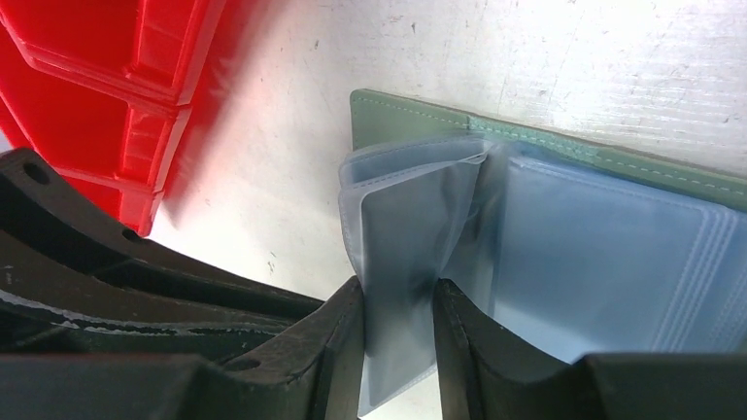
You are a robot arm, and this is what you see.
**Question:** Depth of the red plastic tray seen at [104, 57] from the viewer, in centimeters?
**Answer:** Approximately 19.7 centimetres

**Question:** Does the end effector have to travel left to line up with the red plastic tray?
**Answer:** Yes

